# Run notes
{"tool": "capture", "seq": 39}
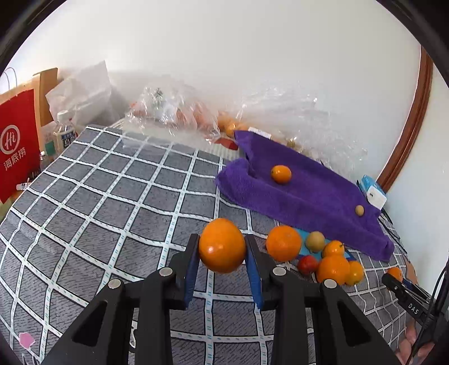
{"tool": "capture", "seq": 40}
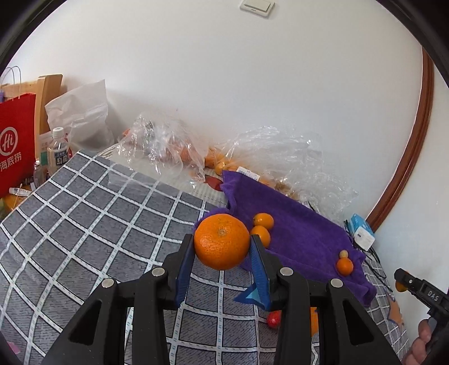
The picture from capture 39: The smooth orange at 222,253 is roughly 33 millimeters across.
